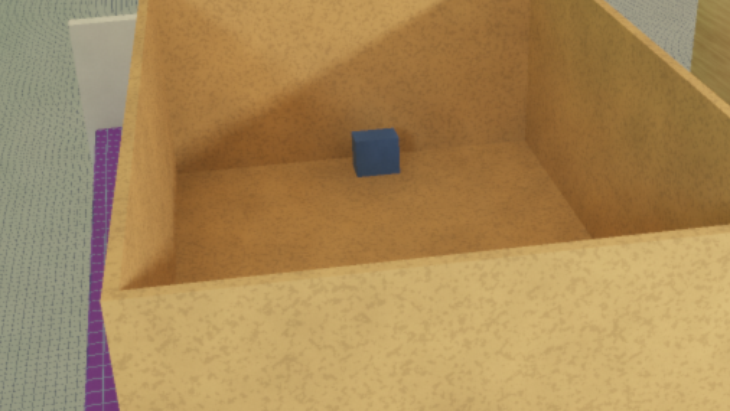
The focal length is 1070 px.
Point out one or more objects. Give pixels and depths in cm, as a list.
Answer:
- block (375, 152): 110.6 cm

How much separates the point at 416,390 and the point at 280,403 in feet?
0.240

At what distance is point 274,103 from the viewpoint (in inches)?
44.16

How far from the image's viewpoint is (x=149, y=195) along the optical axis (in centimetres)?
76.5

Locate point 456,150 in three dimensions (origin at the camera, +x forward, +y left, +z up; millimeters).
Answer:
(1170, -100, 60)

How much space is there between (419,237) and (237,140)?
0.249 meters

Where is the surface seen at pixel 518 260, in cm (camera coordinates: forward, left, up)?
(54.7, -7.9, -2.8)

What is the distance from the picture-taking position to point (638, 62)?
0.836 metres

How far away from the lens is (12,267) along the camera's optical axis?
249.3 cm

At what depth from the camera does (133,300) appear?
1.719ft

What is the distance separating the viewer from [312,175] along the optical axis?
1.128 metres

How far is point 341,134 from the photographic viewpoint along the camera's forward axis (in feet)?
3.772

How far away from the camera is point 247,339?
54.4cm

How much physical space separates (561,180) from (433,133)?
167 mm

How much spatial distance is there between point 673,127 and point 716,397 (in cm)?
24.1
